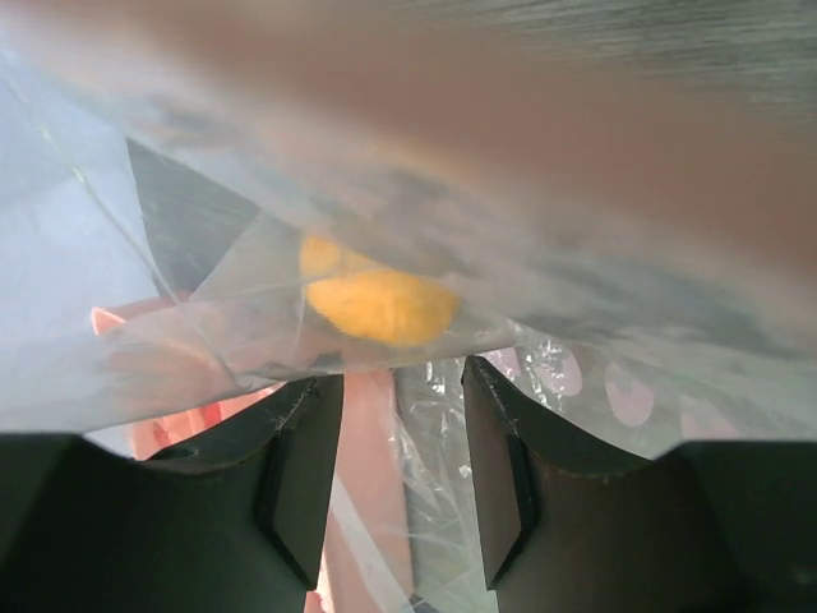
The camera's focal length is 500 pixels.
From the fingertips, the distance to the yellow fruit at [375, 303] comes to 0.094m.
